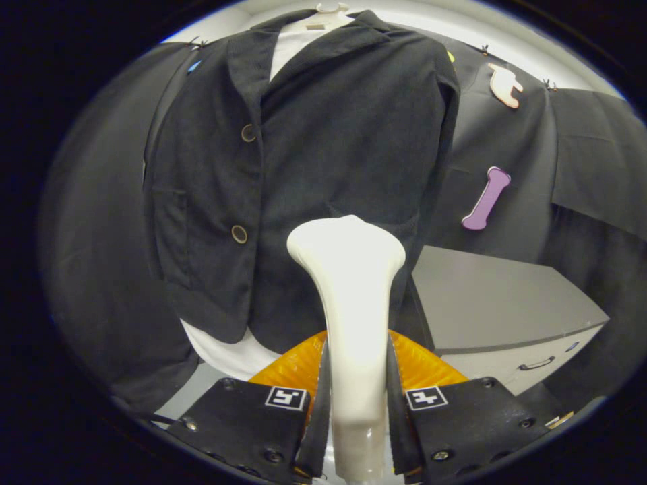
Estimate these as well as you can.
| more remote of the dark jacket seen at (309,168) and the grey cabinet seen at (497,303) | The grey cabinet. |
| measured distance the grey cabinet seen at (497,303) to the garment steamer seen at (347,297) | 0.287 m. |
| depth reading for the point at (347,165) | 0.208 m. |
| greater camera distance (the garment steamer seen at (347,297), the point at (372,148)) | The point at (372,148). |
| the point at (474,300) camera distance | 0.255 m. |
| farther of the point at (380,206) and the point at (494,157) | The point at (494,157). |
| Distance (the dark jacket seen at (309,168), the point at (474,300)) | 0.298 m. |
